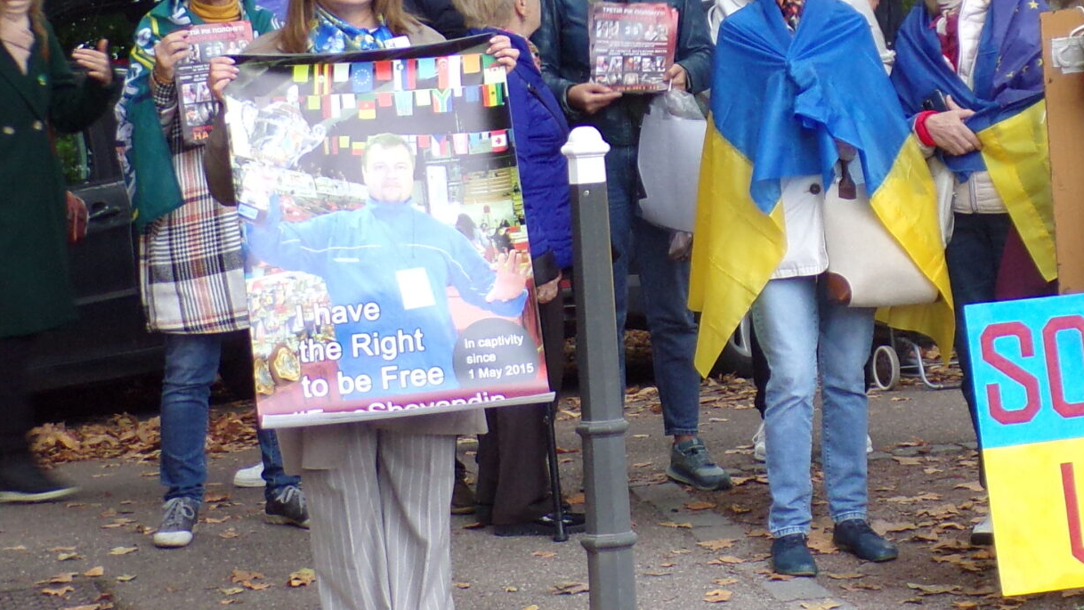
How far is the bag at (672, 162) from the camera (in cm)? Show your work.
Endpoints: (678, 90), (661, 226)
True size ~ 35.8 cm
Size in pixels = sqrt((678 - 661)**2 + (226 - 90)**2) = 137 px
Focal length ~ 3680 px
Distance from the camera = focal length * true size / size in pixels = 3680 * 35.8 / 137 = 961.6 cm
